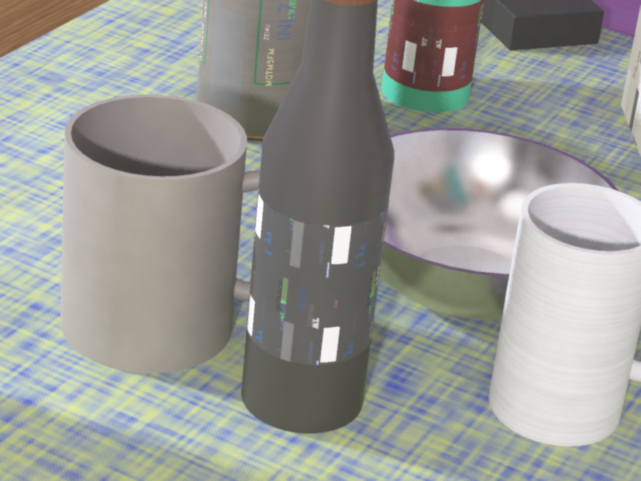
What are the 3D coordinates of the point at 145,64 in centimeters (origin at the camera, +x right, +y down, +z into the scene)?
(-11.6, -11.6, 117.4)

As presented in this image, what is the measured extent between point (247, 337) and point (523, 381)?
133mm

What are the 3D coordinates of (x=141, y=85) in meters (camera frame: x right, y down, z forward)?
(-0.116, -0.100, 1.147)

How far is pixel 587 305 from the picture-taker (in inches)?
32.04

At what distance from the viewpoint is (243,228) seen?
100.3 centimetres

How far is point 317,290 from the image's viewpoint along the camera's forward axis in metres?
0.80

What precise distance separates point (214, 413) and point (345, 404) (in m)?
0.06

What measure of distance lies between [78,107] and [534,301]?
0.40 meters

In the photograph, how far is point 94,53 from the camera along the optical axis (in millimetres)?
1181

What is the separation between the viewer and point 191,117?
0.89 meters

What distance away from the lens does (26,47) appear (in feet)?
3.87

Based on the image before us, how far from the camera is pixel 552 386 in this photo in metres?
0.84

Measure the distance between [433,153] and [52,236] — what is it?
220 millimetres

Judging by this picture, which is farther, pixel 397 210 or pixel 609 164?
pixel 609 164

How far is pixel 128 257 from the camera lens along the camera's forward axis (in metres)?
0.84

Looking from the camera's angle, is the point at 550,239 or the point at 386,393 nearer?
the point at 550,239

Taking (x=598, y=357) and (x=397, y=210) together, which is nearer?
(x=598, y=357)
